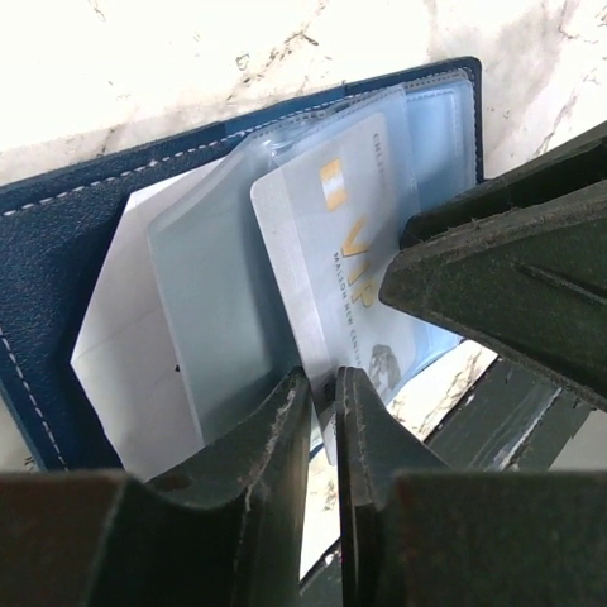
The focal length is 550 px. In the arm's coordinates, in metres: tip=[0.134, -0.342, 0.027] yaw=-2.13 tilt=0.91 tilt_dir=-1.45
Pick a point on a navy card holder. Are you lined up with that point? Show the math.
Navy card holder: at (22, 272)
Spot straight below the gripper: (310, 371)
Offset right in the picture ≈ -0.065 m
Offset up in the picture ≈ 0.042 m
Picture right, in the arm's axes = (cos(yaw), sin(yaw)) = (cos(-2.13), sin(-2.13)) = (-0.531, -0.848)
Picture up, in the arm's axes = (-sin(yaw), cos(yaw)) = (0.848, -0.531)
Move = offset right * picture right + offset up * picture up = -0.065 * (-0.531, -0.848) + 0.042 * (0.848, -0.531) = (0.070, 0.033) m
Goal = tip + move = (0.134, -0.342) + (0.070, 0.033) = (0.204, -0.309) m
Length of the move = sqrt(0.070^2 + 0.033^2) = 0.077 m
Lined up (within 0.02 m)? 0.077 >= 0.02, so no
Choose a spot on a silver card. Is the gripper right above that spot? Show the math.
Silver card: at (350, 240)
Spot straight below the gripper: (310, 371)
Offset right in the picture ≈ 0.013 m
Offset up in the picture ≈ 0.036 m
Picture right, in the arm's axes = (cos(yaw), sin(yaw)) = (cos(-2.13), sin(-2.13)) = (-0.531, -0.848)
Picture up, in the arm's axes = (-sin(yaw), cos(yaw)) = (0.848, -0.531)
Move = offset right * picture right + offset up * picture up = 0.013 * (-0.531, -0.848) + 0.036 * (0.848, -0.531) = (0.024, -0.030) m
Goal = tip + move = (0.134, -0.342) + (0.024, -0.030) = (0.158, -0.372) m
Length of the move = sqrt(0.024^2 + (-0.030)^2) = 0.038 m
Lined up (within 0.02 m)? 0.038 >= 0.02, so no
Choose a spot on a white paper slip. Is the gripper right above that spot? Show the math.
White paper slip: at (123, 367)
Spot straight below the gripper: (310, 371)
Offset right in the picture ≈ -0.050 m
Offset up in the picture ≈ 0.017 m
Picture right, in the arm's axes = (cos(yaw), sin(yaw)) = (cos(-2.13), sin(-2.13)) = (-0.531, -0.848)
Picture up, in the arm's axes = (-sin(yaw), cos(yaw)) = (0.848, -0.531)
Move = offset right * picture right + offset up * picture up = -0.050 * (-0.531, -0.848) + 0.017 * (0.848, -0.531) = (0.041, 0.033) m
Goal = tip + move = (0.134, -0.342) + (0.041, 0.033) = (0.175, -0.309) m
Length of the move = sqrt(0.041^2 + 0.033^2) = 0.053 m
Lined up (within 0.02 m)? 0.053 >= 0.02, so no
